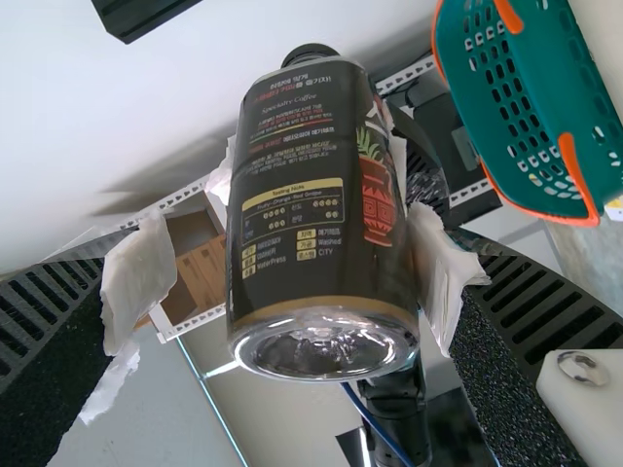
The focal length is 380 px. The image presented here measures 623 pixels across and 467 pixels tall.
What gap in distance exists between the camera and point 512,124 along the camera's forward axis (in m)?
0.658

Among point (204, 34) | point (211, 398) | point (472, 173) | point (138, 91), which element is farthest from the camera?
point (211, 398)

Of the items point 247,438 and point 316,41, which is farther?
point 247,438

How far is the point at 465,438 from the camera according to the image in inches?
92.50

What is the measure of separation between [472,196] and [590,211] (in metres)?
0.632

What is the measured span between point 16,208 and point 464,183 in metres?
1.205

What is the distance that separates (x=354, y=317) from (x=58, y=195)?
1167 mm

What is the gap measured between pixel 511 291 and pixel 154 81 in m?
0.732

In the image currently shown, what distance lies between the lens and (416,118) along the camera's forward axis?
1121mm

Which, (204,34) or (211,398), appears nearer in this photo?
(204,34)

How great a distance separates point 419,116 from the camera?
3.670ft

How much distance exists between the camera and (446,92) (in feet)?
3.628

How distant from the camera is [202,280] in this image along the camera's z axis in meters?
1.235

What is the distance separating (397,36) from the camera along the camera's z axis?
1051 millimetres

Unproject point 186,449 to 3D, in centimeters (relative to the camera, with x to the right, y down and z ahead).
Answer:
(-78.4, 134.5, 235.8)

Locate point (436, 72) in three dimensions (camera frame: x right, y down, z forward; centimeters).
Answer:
(38.8, -50.2, 118.5)

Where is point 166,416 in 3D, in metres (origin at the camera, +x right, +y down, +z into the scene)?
(-0.886, 1.121, 2.310)

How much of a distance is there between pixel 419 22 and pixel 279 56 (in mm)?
453

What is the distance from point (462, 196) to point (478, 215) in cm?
11.3

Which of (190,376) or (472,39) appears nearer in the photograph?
(472,39)

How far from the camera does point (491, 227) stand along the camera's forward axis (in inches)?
98.03

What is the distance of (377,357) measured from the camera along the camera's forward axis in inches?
4.47

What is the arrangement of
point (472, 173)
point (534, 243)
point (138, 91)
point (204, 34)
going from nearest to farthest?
point (204, 34) → point (138, 91) → point (472, 173) → point (534, 243)
